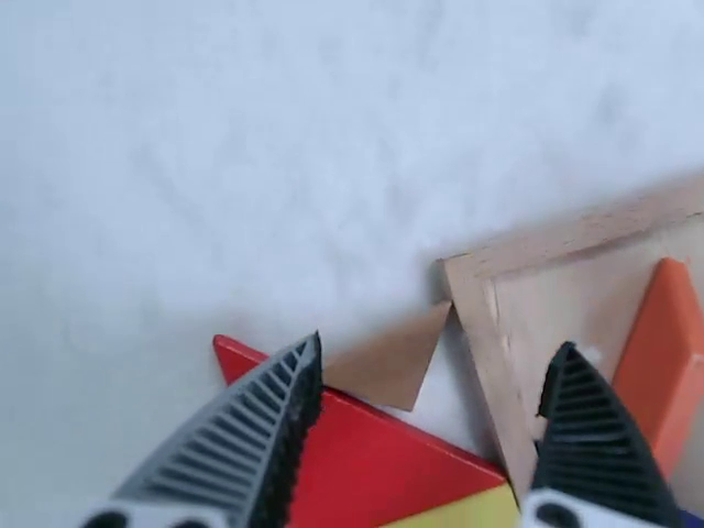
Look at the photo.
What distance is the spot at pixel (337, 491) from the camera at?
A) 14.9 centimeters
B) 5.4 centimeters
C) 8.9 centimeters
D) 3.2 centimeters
A)
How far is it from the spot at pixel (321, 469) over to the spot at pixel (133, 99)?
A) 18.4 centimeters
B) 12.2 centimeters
B)
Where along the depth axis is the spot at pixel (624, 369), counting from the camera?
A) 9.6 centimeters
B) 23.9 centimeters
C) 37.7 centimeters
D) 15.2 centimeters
D)
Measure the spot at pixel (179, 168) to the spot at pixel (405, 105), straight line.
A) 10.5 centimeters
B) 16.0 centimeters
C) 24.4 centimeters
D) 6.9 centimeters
D)
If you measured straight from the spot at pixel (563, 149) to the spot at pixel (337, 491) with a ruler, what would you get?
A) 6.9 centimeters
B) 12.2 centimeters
B)
